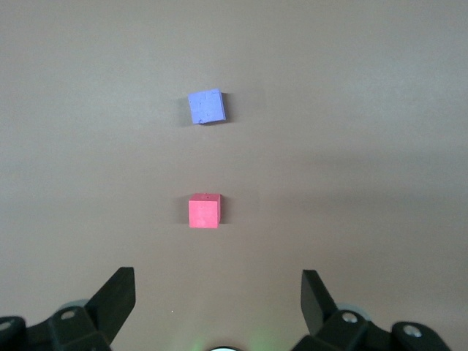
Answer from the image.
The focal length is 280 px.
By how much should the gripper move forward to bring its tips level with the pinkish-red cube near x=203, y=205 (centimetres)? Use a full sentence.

Along the tool axis, the pinkish-red cube near x=203, y=205 sits beyond the tool tip by 41.9 centimetres.

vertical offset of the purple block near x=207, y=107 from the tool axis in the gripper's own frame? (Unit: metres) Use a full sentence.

The up/down move of the end effector in its own frame that lines it up with the purple block near x=207, y=107 is 0.165 metres up.

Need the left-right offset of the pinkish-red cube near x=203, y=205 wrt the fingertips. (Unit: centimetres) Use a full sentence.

The side offset from the fingertips to the pinkish-red cube near x=203, y=205 works out to 5.8 centimetres left.

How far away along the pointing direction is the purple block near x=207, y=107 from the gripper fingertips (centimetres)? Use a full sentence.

Along where the gripper points, the separation between its tips and the purple block near x=207, y=107 is 39.9 centimetres.

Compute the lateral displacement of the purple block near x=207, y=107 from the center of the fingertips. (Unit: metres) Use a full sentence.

With respect to the gripper tips, the lateral displacement of the purple block near x=207, y=107 is 0.046 metres left.

